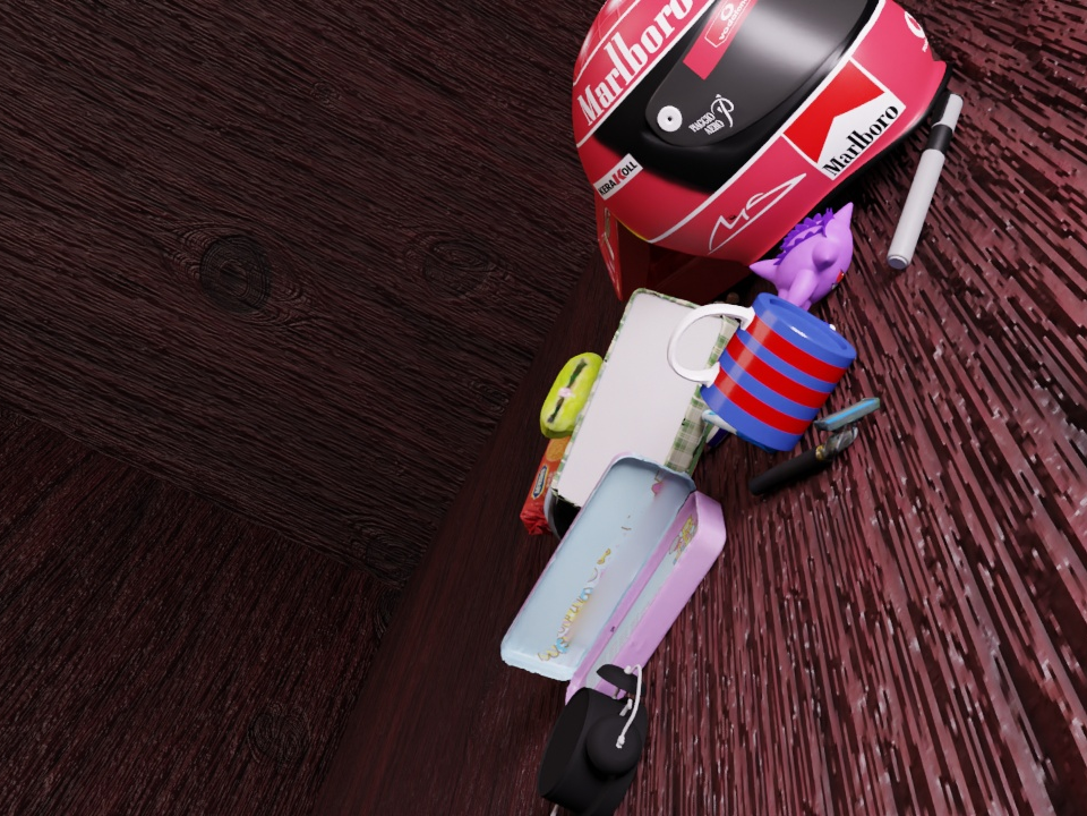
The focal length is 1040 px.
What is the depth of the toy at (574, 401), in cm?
100.4
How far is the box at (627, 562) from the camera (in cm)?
79.2
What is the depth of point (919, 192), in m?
0.683
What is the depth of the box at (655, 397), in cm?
90.2
